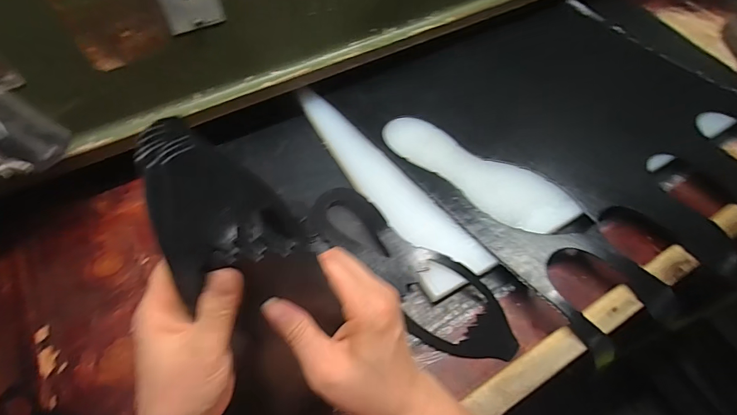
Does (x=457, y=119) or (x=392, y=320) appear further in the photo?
(x=457, y=119)

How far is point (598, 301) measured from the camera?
463 mm

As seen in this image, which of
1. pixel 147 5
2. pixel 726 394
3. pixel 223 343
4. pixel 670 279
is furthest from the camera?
pixel 726 394

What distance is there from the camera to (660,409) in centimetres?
112.9

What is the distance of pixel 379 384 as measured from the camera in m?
0.231

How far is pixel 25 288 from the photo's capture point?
0.479 meters

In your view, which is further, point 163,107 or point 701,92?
point 701,92

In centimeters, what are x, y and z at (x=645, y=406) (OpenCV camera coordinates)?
(82.8, 59.4, 115.2)

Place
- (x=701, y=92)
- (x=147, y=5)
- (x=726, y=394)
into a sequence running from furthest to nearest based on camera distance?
(x=726, y=394) → (x=701, y=92) → (x=147, y=5)

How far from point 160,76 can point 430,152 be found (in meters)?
0.365

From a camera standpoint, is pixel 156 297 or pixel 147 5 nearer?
pixel 156 297

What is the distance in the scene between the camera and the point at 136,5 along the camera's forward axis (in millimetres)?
405

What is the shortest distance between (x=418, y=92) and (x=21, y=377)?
65.9 cm

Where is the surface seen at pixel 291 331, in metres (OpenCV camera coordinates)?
(-0.048, 0.077, 0.238)

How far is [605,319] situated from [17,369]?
668 millimetres

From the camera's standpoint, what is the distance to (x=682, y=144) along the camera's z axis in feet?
1.917

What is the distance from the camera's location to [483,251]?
48.2 centimetres

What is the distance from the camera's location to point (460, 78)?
0.715 m

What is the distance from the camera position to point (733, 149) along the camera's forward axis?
582 millimetres

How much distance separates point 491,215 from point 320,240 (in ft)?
0.751

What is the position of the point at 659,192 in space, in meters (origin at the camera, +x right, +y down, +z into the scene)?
(0.415, -0.022, 0.548)

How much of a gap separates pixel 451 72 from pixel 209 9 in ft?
1.422

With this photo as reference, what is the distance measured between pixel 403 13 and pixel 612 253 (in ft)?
1.460
